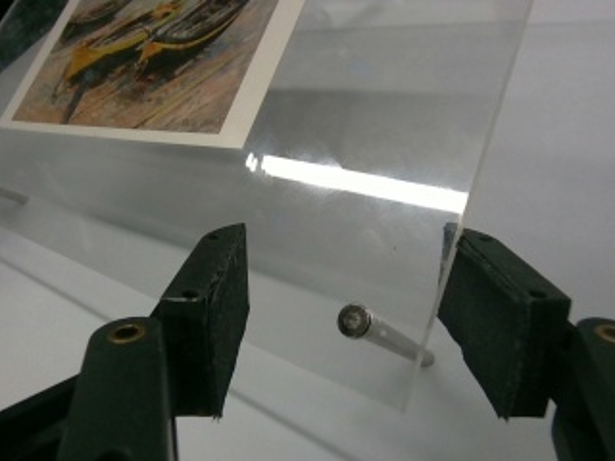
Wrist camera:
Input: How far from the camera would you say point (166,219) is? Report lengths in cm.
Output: 23.6 cm
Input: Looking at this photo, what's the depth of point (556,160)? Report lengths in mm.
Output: 172 mm
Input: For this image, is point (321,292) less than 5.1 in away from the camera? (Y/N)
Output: N
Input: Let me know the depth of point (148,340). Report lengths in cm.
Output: 6.7 cm
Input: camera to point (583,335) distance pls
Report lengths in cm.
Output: 6.7 cm
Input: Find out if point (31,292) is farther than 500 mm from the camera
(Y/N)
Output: N
